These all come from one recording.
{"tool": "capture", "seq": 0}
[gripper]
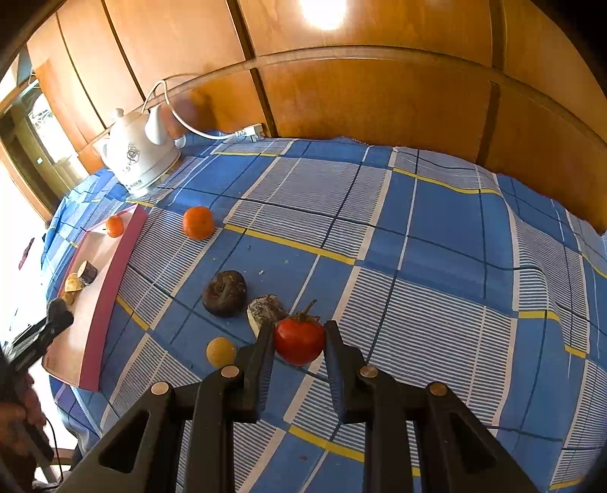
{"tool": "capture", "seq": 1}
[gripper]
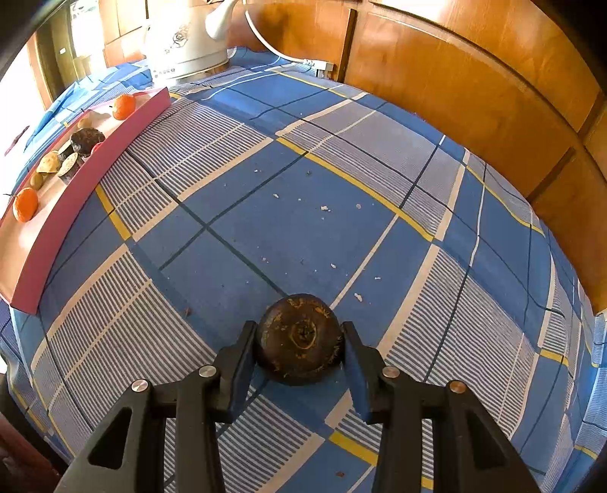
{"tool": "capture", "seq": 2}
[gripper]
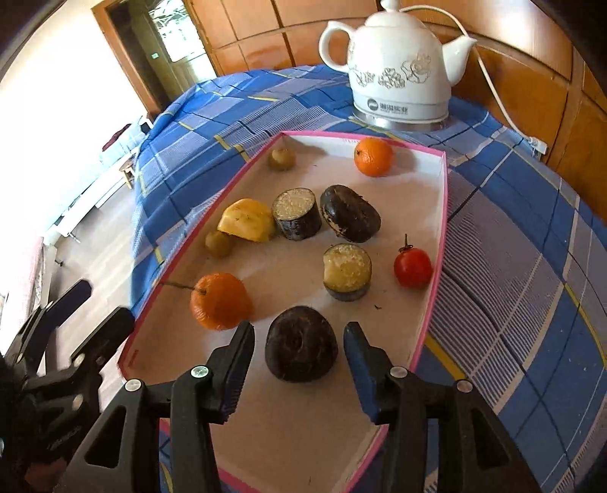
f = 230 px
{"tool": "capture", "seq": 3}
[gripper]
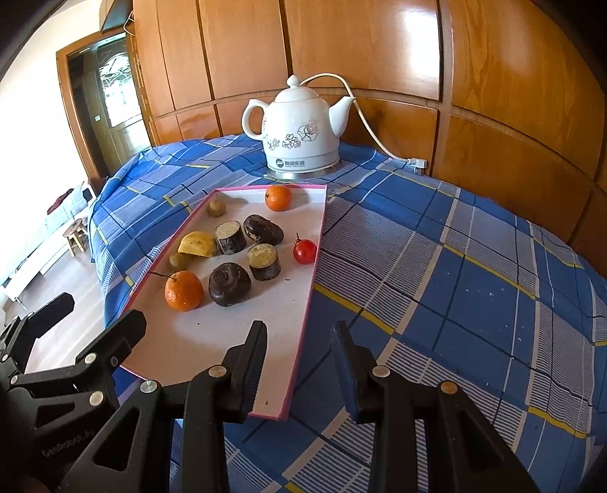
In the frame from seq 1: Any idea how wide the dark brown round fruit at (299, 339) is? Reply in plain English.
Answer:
The dark brown round fruit at (299, 339) has a width of 4.0cm.
